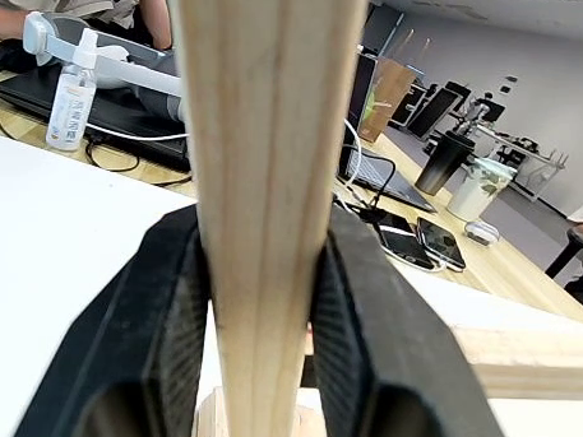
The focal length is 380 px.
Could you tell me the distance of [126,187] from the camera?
420 mm

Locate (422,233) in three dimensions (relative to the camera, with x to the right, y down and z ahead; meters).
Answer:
(0.238, 0.027, 0.729)

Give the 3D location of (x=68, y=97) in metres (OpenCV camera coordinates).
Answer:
(-0.246, -0.134, 0.404)

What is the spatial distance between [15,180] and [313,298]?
14.89 inches

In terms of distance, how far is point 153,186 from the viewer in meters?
0.45

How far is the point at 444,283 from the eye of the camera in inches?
23.25

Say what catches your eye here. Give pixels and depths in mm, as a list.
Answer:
- wooden leg [263, 140]: 57 mm

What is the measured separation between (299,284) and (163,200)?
1.271ft

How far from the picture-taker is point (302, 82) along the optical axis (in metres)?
0.05

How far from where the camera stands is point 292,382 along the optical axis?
0.317ft

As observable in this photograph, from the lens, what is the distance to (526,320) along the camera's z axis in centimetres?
61.0

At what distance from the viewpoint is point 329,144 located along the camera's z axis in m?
0.06

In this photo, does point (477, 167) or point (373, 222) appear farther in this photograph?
point (477, 167)

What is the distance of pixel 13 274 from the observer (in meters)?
0.27

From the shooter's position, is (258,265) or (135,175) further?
(135,175)

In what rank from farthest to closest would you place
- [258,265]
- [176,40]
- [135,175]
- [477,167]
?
[477,167], [135,175], [258,265], [176,40]

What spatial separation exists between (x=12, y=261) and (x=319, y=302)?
0.29 m

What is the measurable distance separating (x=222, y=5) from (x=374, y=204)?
28.02 inches
